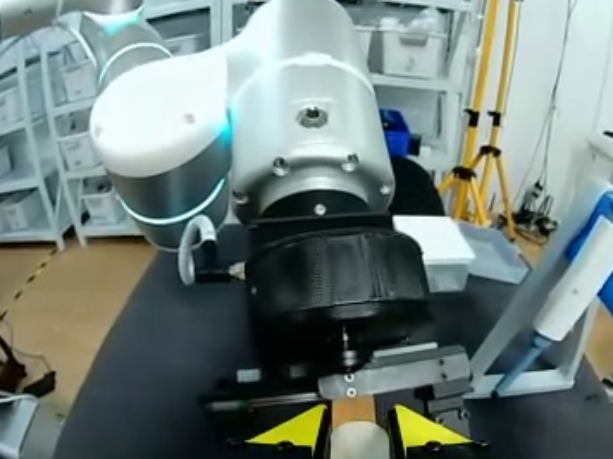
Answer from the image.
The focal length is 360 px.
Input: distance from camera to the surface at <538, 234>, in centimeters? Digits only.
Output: 215.6
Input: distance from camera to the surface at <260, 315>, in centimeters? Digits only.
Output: 11.4
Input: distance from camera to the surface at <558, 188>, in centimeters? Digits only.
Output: 225.1
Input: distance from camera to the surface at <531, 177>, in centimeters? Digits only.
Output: 222.8
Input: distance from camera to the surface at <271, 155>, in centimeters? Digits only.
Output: 18.0
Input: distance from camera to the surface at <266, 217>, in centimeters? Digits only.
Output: 18.6
